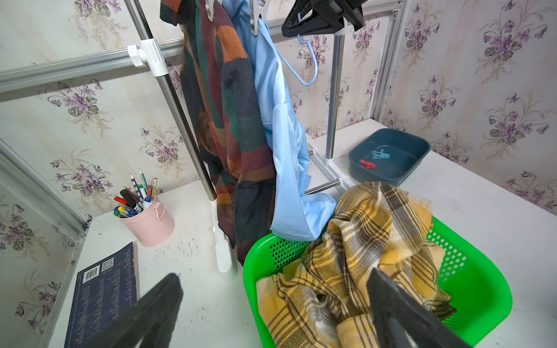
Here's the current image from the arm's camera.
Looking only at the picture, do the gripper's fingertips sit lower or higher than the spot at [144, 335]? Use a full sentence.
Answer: In the picture, the gripper's fingertips appear higher than the spot at [144, 335].
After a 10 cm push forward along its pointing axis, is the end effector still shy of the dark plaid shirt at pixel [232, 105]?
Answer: yes
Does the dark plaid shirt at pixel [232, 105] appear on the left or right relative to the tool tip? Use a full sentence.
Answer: Relative to the gripper, the dark plaid shirt at pixel [232, 105] is on the left.
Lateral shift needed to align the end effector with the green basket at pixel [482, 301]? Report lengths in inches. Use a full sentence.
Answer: Seen from the wrist camera, the green basket at pixel [482, 301] is offset from the fingertips by 12.3 in to the right.
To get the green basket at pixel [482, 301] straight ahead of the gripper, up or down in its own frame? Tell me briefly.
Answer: Go down.
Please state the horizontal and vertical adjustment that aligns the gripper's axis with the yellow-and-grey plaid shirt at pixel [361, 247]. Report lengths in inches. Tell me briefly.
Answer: You'd move 5.7 in to the right and 6.5 in down.
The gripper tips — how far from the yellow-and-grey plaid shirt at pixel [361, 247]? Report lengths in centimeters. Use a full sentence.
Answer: The yellow-and-grey plaid shirt at pixel [361, 247] lies roughly 28.1 cm from the fingertips.
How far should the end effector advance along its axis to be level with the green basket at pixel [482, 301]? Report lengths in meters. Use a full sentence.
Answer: The remaining forward travel before the fingers are even with the green basket at pixel [482, 301] is 0.117 m.
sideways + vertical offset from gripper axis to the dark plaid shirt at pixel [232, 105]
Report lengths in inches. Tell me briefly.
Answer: It's 2.0 in to the left and 1.9 in up.
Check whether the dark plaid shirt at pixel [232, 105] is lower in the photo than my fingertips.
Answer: No.
